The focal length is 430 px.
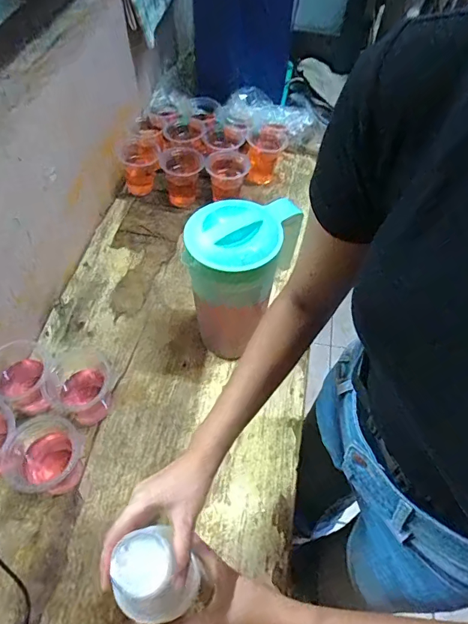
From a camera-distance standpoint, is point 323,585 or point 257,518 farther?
point 323,585

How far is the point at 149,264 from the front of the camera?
0.81 m

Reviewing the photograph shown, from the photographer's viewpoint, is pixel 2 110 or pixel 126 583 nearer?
pixel 126 583

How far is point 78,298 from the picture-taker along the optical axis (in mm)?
744

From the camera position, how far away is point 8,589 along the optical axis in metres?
0.51

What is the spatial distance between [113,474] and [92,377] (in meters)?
0.14

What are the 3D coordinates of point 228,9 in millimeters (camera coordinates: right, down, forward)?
(-13, -672, 956)

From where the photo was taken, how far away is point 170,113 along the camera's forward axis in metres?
0.97

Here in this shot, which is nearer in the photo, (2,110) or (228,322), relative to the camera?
(2,110)

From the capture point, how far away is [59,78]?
62.4 cm

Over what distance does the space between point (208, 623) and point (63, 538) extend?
0.728 ft

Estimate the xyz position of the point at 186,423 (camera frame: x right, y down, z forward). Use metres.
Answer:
(-0.069, 0.163, 0.629)

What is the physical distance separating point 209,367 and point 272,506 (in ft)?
0.73

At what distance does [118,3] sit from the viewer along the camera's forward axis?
76.6cm

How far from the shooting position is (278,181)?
957 mm

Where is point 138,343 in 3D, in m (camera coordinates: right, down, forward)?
(-0.158, 0.052, 0.709)

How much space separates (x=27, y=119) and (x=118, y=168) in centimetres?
28.5

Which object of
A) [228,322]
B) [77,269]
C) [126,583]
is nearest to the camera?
[126,583]

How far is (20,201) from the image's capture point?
581 millimetres

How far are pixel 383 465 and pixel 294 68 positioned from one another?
3.698 ft

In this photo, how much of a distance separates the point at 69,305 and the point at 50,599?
16.75 inches

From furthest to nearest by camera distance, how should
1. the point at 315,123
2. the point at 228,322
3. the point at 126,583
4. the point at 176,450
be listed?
the point at 315,123 > the point at 228,322 > the point at 176,450 > the point at 126,583

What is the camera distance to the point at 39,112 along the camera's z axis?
0.60 m
